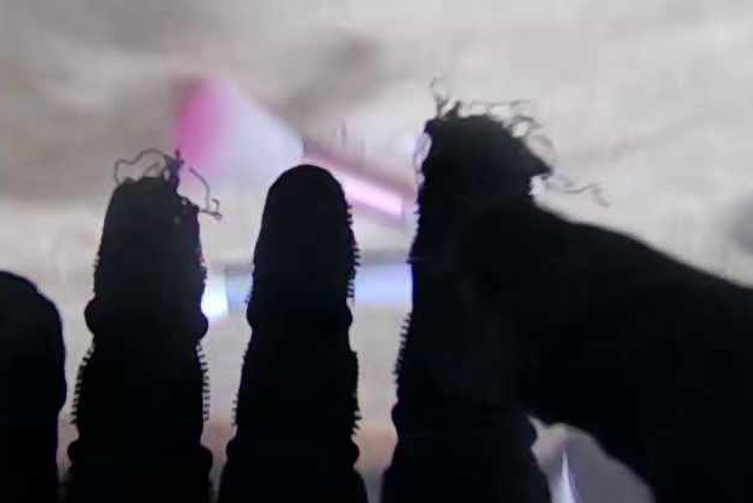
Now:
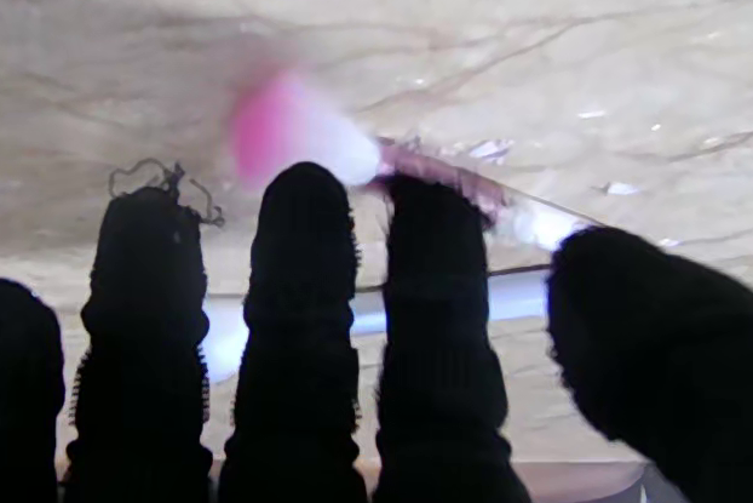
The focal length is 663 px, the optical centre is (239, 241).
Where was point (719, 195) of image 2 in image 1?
[617, 192]
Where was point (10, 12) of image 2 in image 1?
out of view
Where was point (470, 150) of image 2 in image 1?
[392, 144]
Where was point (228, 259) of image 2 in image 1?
hidden
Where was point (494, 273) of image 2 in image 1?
hidden
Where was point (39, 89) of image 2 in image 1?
out of view
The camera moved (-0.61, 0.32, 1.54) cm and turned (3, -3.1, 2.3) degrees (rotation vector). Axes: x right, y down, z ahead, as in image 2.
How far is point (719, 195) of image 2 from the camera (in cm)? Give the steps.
In image 1: (617, 192)
Lens distortion: small
With the camera's turn undone = (617, 192) rotated by (-3, 3.1, -2.3) degrees = (663, 209)
Disparity in x = 663 - 719 = -56 px
Pixels from centre = 663 - 239 = 424 px
Depth = (focal length * move right - pixels from centre * move ahead) / disparity = (663 * (-0.61) - 424 * 1.54) / (-56) = (-404.43 - 652.96) / (-56) = -1057.39 / (-56) = 18.9 cm
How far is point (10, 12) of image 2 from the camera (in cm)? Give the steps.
In image 1: out of view, so can't triangulate
Estimated depth ~ 11.4 cm
